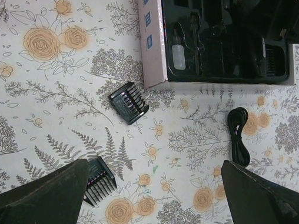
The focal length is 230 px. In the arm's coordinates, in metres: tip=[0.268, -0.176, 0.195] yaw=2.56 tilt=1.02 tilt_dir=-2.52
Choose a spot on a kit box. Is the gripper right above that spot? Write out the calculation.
Kit box: at (153, 53)
Spot straight below the gripper: (89, 155)
Error right in the image ≈ 0.067 m
Error up in the image ≈ 0.133 m
Image right, in the arm's axes = (cos(yaw), sin(yaw)) = (cos(2.56), sin(2.56)) = (-0.836, 0.549)
Image up, in the arm's axes = (-sin(yaw), cos(yaw)) = (-0.549, -0.836)
Move = error right × image right + error up × image up = 0.067 × (-0.836, 0.549) + 0.133 × (-0.549, -0.836) = (-0.129, -0.074) m
Goal = tip + move = (0.268, -0.176) + (-0.129, -0.074) = (0.139, -0.250) m
Distance to move = √((-0.129)² + (-0.074)²) = 0.149 m
Lined up (within 0.02 m)? 0.149 ≥ 0.02, so no
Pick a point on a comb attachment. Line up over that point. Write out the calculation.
Comb attachment: at (128, 102)
Spot straight below the gripper: (89, 155)
Error right in the image ≈ 0.047 m
Error up in the image ≈ 0.072 m
Image right, in the arm's axes = (cos(yaw), sin(yaw)) = (cos(2.56), sin(2.56)) = (-0.836, 0.549)
Image up, in the arm's axes = (-sin(yaw), cos(yaw)) = (-0.549, -0.836)
Move = error right × image right + error up × image up = 0.047 × (-0.836, 0.549) + 0.072 × (-0.549, -0.836) = (-0.079, -0.034) m
Goal = tip + move = (0.268, -0.176) + (-0.079, -0.034) = (0.189, -0.210) m
Distance to move = √((-0.079)² + (-0.034)²) = 0.086 m
Lined up already (within 0.02 m)? 0.086 ≥ 0.02, so no
